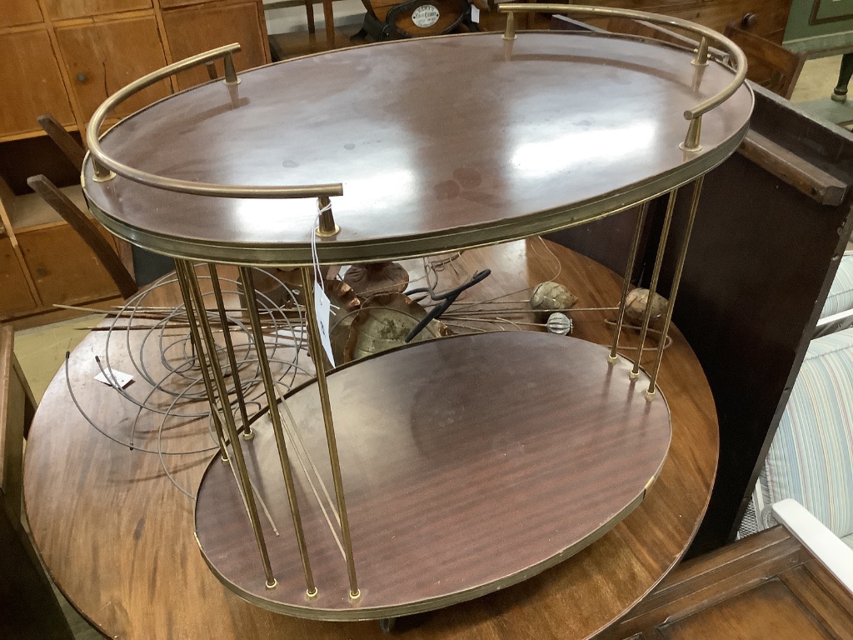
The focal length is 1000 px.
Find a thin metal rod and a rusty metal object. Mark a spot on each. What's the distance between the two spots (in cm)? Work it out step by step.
Thin metal rod: pixel (327, 421), depth ≈ 94.5 cm
Rusty metal object: pixel (388, 325), depth ≈ 152.2 cm
Gap across the image ≈ 9.4 cm
Depth gap = 152.2 − 94.5 = 57.7 cm
Total distance = √(gap across the image² + depth gap²) = √(9.4² + 57.7²) = 58.5 cm
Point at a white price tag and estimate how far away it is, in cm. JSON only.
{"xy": [323, 318], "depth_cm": 98.4}
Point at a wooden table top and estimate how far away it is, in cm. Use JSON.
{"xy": [416, 144], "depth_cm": 103.1}
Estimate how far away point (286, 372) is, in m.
1.520
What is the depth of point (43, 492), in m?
1.317
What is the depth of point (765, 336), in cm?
142.9
